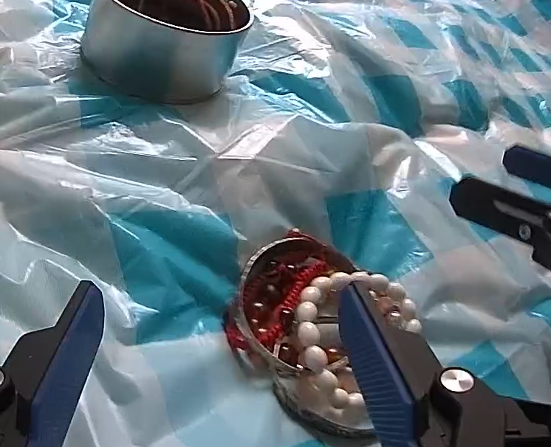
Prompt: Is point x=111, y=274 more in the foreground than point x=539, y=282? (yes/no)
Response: yes

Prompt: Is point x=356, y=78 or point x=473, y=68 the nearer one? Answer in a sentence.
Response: Between point x=356, y=78 and point x=473, y=68, the one that comes first in depth is point x=356, y=78.

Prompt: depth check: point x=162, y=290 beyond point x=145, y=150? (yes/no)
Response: no

